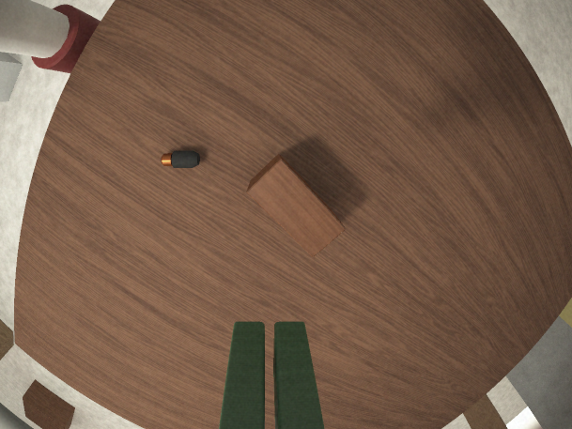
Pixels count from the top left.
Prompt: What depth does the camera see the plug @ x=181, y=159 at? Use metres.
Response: 0.268m

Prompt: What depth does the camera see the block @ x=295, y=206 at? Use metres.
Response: 0.246m

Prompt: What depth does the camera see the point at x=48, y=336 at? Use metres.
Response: 0.356m

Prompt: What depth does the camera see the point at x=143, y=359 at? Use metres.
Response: 0.372m

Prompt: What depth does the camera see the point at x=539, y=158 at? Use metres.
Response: 0.307m

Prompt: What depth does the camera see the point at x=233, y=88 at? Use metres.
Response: 0.268m

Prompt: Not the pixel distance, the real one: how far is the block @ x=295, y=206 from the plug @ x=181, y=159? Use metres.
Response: 0.128m

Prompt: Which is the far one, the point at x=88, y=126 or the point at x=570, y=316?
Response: The point at x=570, y=316

